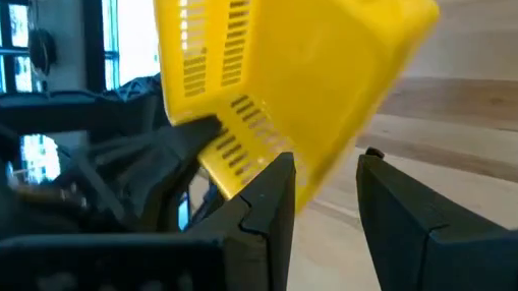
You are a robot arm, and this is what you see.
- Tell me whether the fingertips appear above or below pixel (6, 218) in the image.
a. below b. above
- b. above
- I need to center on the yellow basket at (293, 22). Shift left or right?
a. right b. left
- b. left
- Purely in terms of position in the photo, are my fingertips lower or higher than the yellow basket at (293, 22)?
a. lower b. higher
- a. lower
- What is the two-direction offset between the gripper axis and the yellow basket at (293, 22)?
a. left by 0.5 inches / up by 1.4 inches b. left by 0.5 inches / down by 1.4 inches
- a. left by 0.5 inches / up by 1.4 inches
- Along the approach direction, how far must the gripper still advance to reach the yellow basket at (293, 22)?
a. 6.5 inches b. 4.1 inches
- b. 4.1 inches
